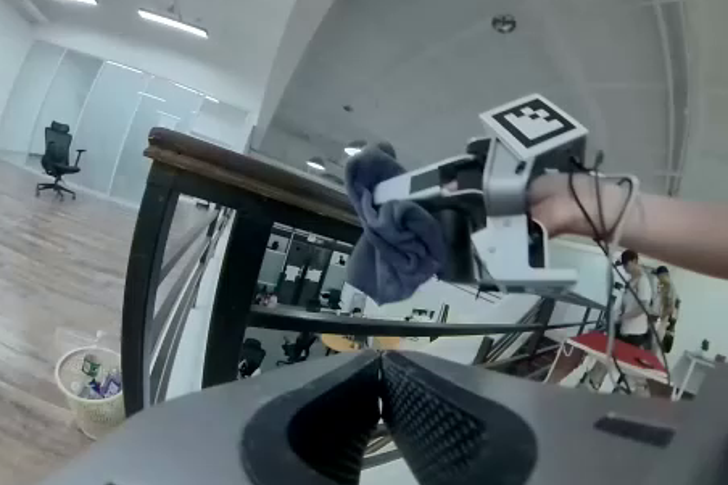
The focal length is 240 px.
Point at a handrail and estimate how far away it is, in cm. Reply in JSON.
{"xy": [245, 163], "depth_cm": 34.5}
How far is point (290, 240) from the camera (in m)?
8.31
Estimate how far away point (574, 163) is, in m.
0.18
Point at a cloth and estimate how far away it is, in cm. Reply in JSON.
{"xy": [395, 239], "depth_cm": 20.8}
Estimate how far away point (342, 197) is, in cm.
44.0
